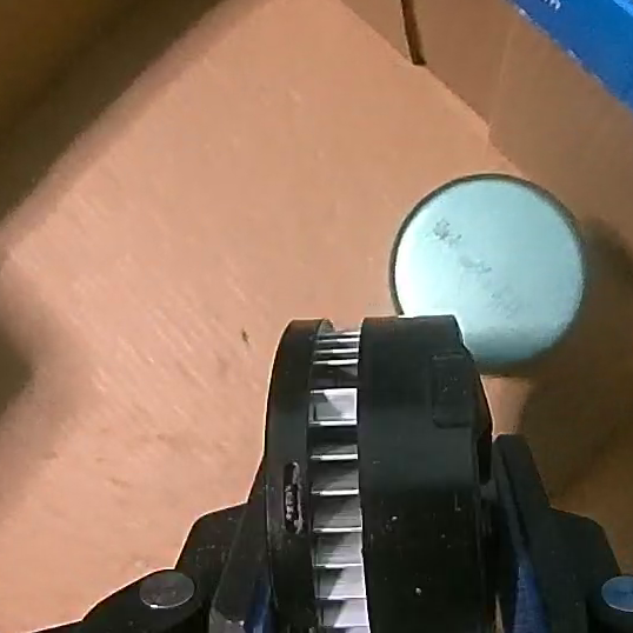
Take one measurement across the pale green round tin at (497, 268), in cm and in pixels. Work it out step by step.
Actual span ≈ 4.2 cm
Endpoints: (411, 209), (575, 321)
Apparent span = √((575 − 411)² + (321 − 209)²) = 199 px
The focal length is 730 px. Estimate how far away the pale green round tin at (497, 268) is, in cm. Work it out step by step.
Depth = focal length × actual span / apparent span = 730 × 4.2 / 199 = 15.4 cm
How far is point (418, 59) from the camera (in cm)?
22.0
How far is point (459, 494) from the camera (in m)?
0.082
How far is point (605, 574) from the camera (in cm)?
8.0
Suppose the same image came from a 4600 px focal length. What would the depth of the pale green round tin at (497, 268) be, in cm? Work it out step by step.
Depth = focal length × actual span / apparent span = 4600 × 4.2 / 199 = 97.1 cm
